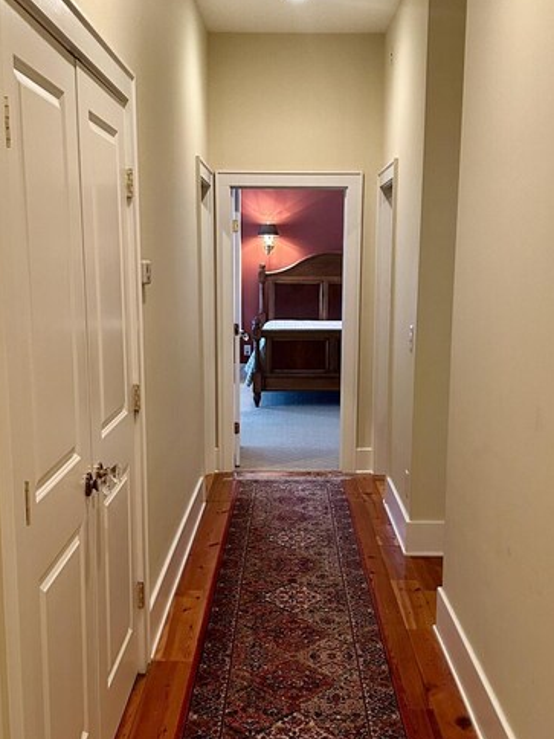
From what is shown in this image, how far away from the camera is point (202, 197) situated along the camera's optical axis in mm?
4949

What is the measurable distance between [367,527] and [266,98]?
2.81 meters

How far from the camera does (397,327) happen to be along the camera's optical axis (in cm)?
467

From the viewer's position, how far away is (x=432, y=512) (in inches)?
159

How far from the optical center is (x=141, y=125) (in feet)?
9.76

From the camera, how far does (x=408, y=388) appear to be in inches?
166

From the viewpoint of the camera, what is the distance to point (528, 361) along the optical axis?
2076mm

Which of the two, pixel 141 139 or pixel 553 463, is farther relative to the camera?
pixel 141 139

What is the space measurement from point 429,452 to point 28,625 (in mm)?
2699

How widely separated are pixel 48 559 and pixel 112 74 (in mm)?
1409

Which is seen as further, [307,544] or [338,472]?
[338,472]

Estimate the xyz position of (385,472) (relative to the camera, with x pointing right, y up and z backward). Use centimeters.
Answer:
(70, -67, -532)

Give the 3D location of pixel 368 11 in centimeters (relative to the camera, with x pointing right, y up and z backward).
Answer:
(53, 204, -489)

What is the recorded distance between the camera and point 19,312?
5.13ft

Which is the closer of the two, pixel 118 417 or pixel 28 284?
pixel 28 284

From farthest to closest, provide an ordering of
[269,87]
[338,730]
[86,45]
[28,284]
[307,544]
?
[269,87] > [307,544] > [338,730] > [86,45] > [28,284]

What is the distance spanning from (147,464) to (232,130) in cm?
309

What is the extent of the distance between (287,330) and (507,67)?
581cm

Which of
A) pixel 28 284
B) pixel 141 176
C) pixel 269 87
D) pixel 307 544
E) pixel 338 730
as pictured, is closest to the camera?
pixel 28 284

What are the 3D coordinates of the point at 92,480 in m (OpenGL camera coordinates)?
(-0.48, -0.29, -2.16)

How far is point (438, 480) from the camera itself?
4.03 m

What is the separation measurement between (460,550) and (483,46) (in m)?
1.64

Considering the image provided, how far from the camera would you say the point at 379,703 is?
2.67 metres
